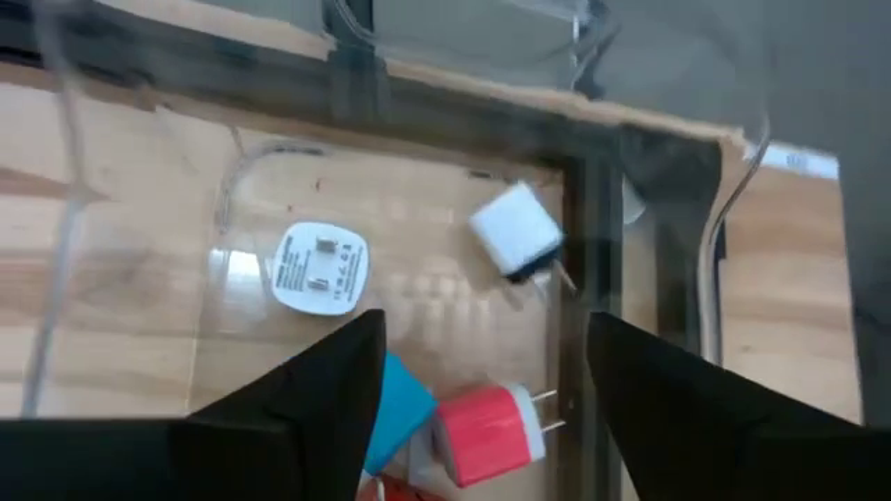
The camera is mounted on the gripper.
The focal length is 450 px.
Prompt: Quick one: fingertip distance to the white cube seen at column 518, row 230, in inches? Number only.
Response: 4

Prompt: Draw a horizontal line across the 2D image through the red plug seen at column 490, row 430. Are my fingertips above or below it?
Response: Above.

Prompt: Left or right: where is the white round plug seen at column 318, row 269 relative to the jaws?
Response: left

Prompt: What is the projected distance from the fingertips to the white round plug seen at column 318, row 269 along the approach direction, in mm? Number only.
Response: 38

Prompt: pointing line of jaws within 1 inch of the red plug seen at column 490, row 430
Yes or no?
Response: No.

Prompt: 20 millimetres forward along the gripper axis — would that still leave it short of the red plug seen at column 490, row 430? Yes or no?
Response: Yes.

